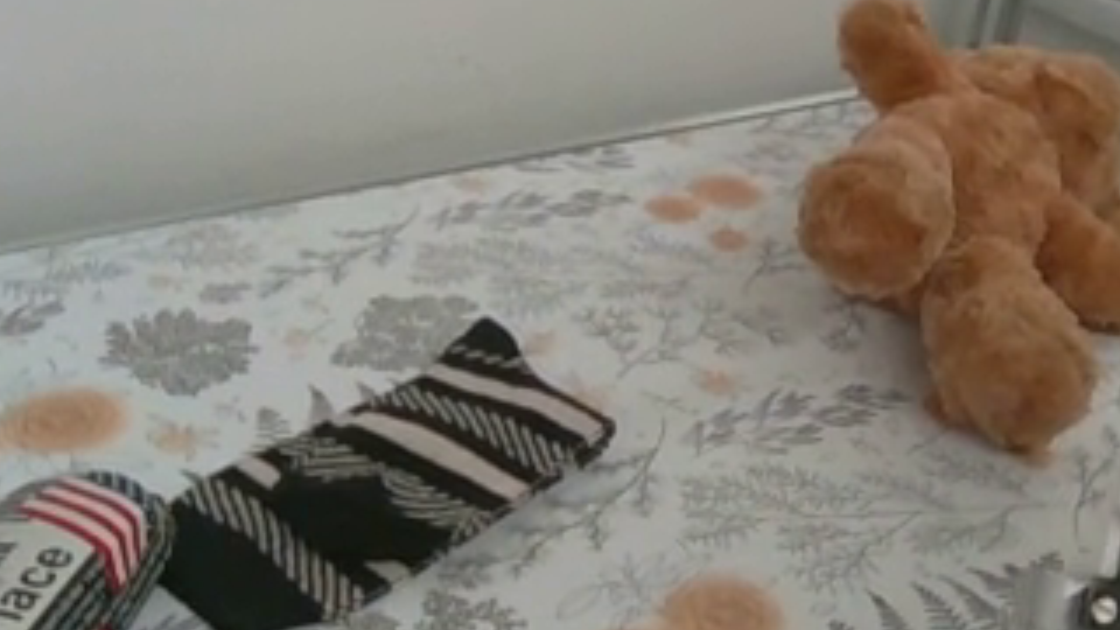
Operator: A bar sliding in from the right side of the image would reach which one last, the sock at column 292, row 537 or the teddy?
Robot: The sock.
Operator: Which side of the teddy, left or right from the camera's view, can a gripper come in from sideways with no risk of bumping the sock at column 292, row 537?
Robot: Right.
